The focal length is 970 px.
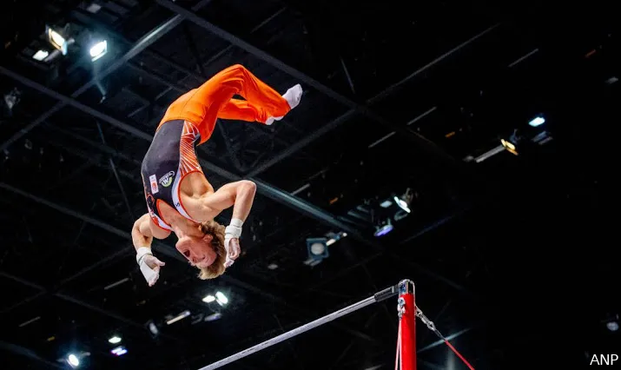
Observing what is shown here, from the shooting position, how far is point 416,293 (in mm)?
13469

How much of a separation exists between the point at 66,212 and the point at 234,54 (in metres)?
3.16

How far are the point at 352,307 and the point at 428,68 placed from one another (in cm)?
438

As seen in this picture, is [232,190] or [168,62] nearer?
[232,190]

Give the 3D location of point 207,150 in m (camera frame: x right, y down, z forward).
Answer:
(-1.20, -0.40, 11.27)

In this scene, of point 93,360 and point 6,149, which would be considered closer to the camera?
point 6,149

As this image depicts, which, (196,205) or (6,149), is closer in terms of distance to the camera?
(196,205)

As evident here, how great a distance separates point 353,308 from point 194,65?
510cm

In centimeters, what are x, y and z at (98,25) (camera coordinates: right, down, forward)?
(-211, -158, 962)

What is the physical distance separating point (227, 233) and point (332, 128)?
446 cm

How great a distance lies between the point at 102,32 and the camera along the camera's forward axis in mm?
9641

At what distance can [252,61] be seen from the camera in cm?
1047

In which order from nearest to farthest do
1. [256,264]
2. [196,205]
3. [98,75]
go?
1. [196,205]
2. [98,75]
3. [256,264]

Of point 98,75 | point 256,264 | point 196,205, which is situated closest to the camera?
point 196,205

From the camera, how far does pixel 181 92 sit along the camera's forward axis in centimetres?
1044

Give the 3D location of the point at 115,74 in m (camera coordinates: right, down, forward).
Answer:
(-2.07, -1.17, 10.25)

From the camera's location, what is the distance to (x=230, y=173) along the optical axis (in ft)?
35.9

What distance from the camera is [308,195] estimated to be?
11664mm

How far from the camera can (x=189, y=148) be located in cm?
677

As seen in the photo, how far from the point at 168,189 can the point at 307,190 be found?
5.51 meters

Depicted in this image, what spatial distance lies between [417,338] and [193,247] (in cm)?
748

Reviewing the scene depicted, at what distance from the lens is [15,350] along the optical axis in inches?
560

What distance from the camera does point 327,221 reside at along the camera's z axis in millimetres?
11750
